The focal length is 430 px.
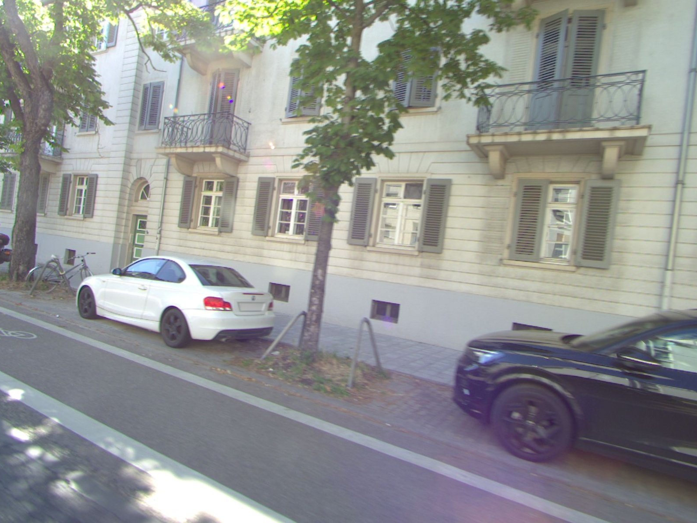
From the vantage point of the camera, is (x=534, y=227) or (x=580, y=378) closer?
(x=580, y=378)

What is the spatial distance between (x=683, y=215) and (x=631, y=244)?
921mm

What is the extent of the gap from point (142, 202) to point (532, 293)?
13.7 meters

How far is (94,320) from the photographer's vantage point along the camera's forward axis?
7970 mm

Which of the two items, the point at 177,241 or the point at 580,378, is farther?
the point at 177,241

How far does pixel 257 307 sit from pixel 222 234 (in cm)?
701

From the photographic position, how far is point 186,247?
46.5 ft

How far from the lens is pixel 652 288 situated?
26.6 feet

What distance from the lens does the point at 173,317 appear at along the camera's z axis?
266 inches

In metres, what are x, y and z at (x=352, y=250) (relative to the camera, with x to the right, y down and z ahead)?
(0.10, -0.26, 11.15)

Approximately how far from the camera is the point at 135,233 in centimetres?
1620

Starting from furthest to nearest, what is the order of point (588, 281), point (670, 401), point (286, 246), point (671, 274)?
point (286, 246), point (588, 281), point (671, 274), point (670, 401)

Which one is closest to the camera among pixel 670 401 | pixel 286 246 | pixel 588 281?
pixel 670 401

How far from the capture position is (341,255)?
1132cm

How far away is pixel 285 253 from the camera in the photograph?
480 inches

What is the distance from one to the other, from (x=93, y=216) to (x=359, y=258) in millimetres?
11684

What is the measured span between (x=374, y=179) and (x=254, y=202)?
4023mm

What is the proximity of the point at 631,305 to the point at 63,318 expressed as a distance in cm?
1069

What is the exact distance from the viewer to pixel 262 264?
12.5 metres

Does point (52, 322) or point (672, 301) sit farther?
point (672, 301)

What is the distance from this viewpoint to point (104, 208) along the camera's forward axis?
16.1 meters

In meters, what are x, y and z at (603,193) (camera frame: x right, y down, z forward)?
(4.93, -1.26, 8.54)

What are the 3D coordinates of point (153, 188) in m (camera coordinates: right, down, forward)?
(-6.98, -2.49, 15.21)
